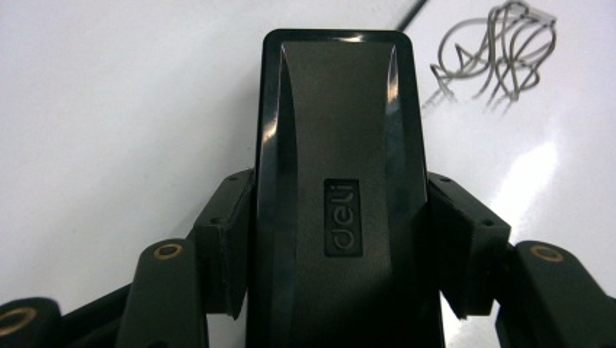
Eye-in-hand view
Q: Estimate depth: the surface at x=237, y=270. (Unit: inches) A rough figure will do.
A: Approx. 3 in.
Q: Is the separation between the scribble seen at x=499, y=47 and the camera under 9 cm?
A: No.
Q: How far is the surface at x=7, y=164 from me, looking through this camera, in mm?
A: Approx. 130 mm.
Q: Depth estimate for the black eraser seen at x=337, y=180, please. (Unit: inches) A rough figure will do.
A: Approx. 3 in.
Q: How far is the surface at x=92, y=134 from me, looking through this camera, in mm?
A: Approx. 134 mm.
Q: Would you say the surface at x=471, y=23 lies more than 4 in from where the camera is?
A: Yes.
